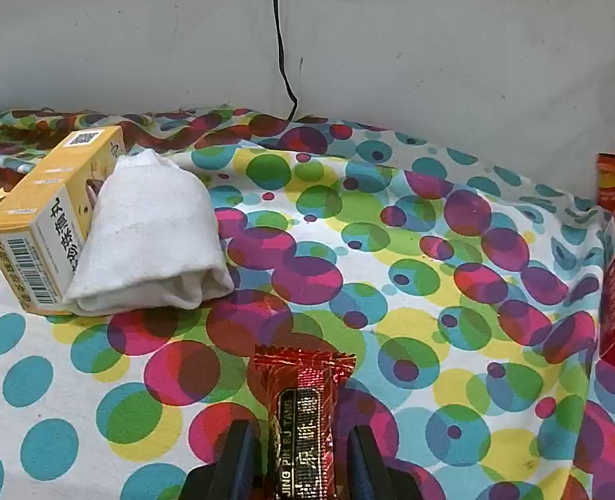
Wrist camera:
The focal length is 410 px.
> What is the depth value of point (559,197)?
26.2 centimetres
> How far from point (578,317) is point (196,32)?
30.9 centimetres
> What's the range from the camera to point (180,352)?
14.5 centimetres
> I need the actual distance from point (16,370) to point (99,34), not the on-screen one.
29.1 centimetres
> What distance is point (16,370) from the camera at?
13.2 centimetres
